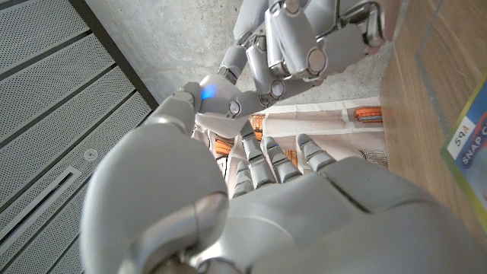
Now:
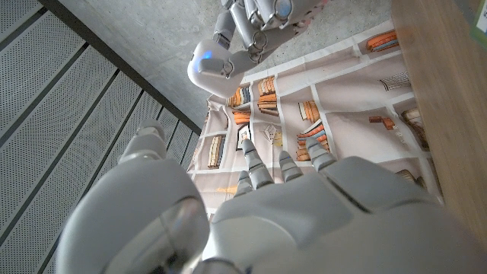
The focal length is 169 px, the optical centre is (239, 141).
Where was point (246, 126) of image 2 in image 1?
[225, 158]
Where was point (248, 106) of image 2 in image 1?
[232, 138]
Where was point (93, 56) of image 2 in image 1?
[94, 44]
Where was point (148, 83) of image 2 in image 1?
[142, 84]
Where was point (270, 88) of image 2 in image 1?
[258, 126]
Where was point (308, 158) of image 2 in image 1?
hidden
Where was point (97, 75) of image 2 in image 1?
[90, 63]
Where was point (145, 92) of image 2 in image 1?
[138, 92]
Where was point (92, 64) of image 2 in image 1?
[90, 50]
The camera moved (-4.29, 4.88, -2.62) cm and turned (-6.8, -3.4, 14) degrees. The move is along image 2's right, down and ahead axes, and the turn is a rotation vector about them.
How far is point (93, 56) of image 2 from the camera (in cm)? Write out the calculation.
Same point in image 1: (94, 44)
Lens distortion: small, but non-square pixels can throw off triangulation
Depth ≈ 106.0 cm
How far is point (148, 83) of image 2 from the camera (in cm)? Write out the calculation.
Same point in image 1: (142, 84)
Lens distortion: small, but non-square pixels can throw off triangulation
Depth ≈ 136.6 cm
